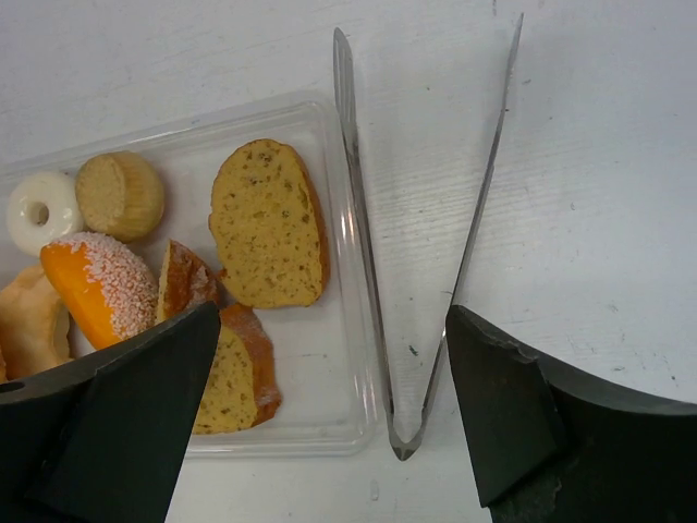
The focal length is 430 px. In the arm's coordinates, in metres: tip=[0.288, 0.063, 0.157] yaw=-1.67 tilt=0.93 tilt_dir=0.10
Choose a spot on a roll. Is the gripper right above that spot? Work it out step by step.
Roll: pixel (99, 288)
Where the gripper would land: (394, 296)
Error right in the picture ≈ -0.170 m
Error up in the picture ≈ 0.005 m
Picture right, in the arm's axes = (cos(yaw), sin(yaw)) = (cos(-1.67), sin(-1.67)) = (-0.099, -0.995)
Picture up, in the arm's axes = (-sin(yaw), cos(yaw)) = (0.995, -0.099)
Move = error right × picture right + error up × picture up = -0.170 × (-0.099, -0.995) + 0.005 × (0.995, -0.099) = (0.022, 0.169) m
Target = tip + move = (0.288, 0.063) + (0.022, 0.169) = (0.310, 0.232) m
Distance to move = √(0.022² + 0.169²) = 0.170 m
Lined up (within 0.02 m)? 0.170 ≥ 0.02, so no
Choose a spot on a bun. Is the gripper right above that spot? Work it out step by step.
Bun: pixel (121, 195)
Where the gripper would land: (394, 296)
Error right in the picture ≈ -0.183 m
Error up in the picture ≈ 0.068 m
Picture right, in the arm's axes = (cos(yaw), sin(yaw)) = (cos(-1.67), sin(-1.67)) = (-0.099, -0.995)
Picture up, in the arm's axes = (-sin(yaw), cos(yaw)) = (0.995, -0.099)
Move = error right × picture right + error up × picture up = -0.183 × (-0.099, -0.995) + 0.068 × (0.995, -0.099) = (0.086, 0.175) m
Target = tip + move = (0.288, 0.063) + (0.086, 0.175) = (0.374, 0.238) m
Distance to move = √(0.086² + 0.175²) = 0.195 m
Lined up (within 0.02 m)? 0.195 ≥ 0.02, so no
